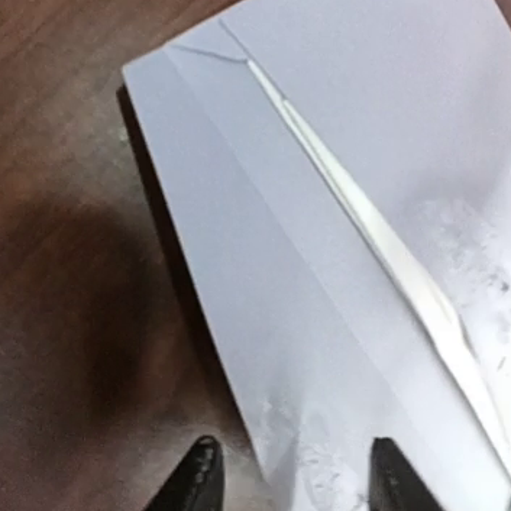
Q1. Left or right: where is the envelope @ (388, 44) relative to the jaws?
A1. From what I can see, right.

Q2. In this picture, how far from the camera is the envelope @ (388, 44)?
A2. Around 5.4 inches.

